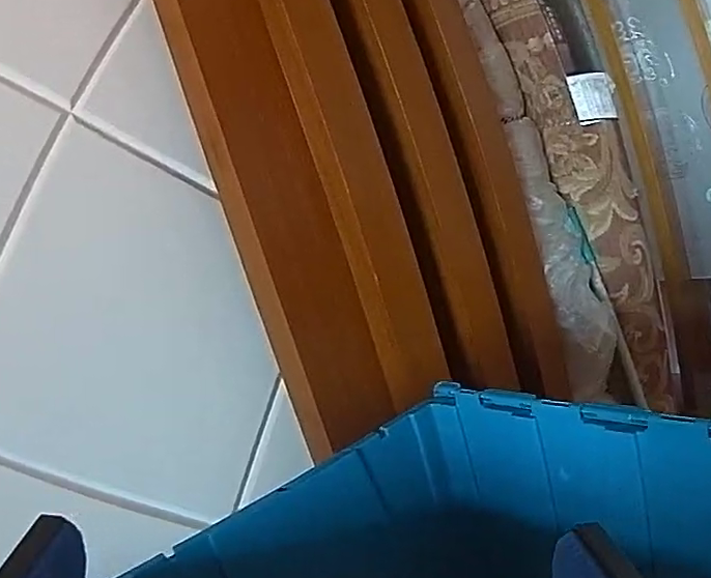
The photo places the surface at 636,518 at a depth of 44.2 centimeters.
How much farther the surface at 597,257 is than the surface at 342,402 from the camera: 30.6 centimeters.
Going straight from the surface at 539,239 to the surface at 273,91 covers 52.5 centimeters.
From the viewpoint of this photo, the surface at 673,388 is 118.5 centimeters away.
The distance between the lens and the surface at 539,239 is 104.9 centimeters.
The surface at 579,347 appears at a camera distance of 105.2 centimeters.
